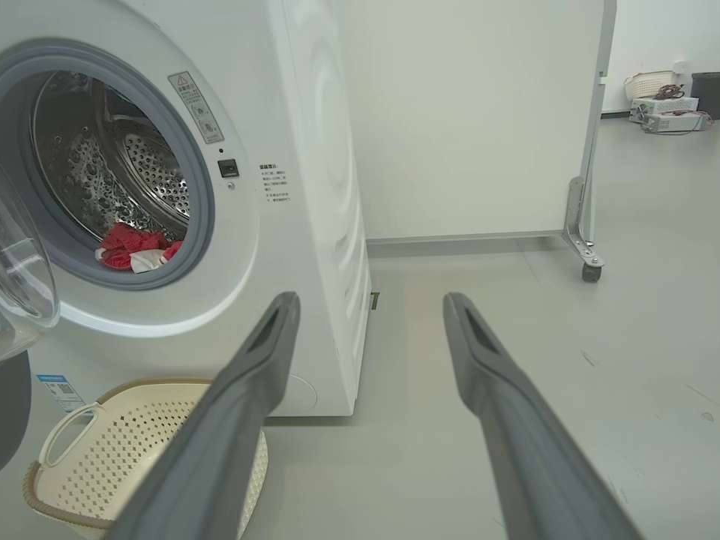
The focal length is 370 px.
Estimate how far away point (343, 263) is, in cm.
61.2
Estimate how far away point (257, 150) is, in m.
0.41
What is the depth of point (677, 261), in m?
0.95
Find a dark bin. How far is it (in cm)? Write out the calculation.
Pixel: (712, 88)
Edges: (711, 117), (716, 72)
Apparent size = √((716 − 711)² + (117 − 72)²) = 45 px
True size ≈ 24.3 cm
Depth = focal length × true size / apparent size = 370 × 24.3 / 45 = 199.8 cm
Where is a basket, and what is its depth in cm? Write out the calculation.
Pixel: (642, 85)
Edges: (625, 89), (672, 78)
Apparent size = √((672 − 625)² + (89 − 78)²) = 48 px
True size ≈ 27.6 cm
Depth = focal length × true size / apparent size = 370 × 27.6 / 48 = 212.8 cm
